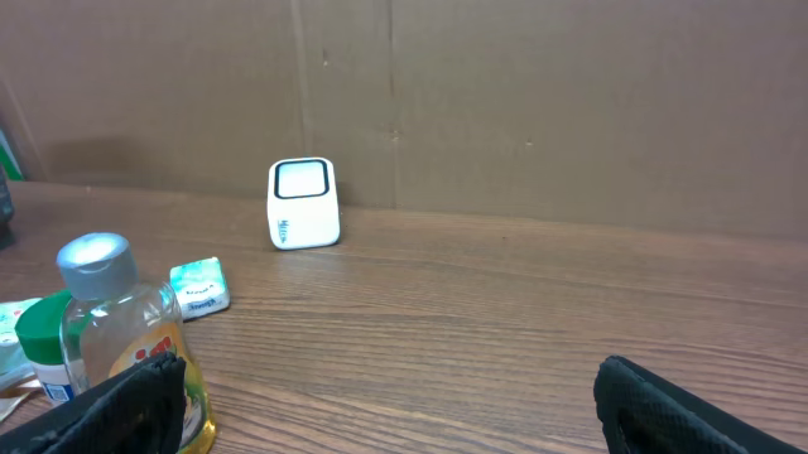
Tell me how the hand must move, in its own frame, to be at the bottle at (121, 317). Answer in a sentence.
Measured from the fingertips in the tool frame, the bottle at (121, 317) lies 15 cm left, 6 cm down and 10 cm forward.
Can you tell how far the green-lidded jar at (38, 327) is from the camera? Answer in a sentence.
I'd say 27 cm.
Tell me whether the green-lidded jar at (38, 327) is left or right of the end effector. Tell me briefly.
Going by the photo, left.
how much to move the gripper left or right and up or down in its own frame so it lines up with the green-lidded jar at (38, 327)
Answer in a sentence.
The gripper should go 24 cm left and 10 cm down.
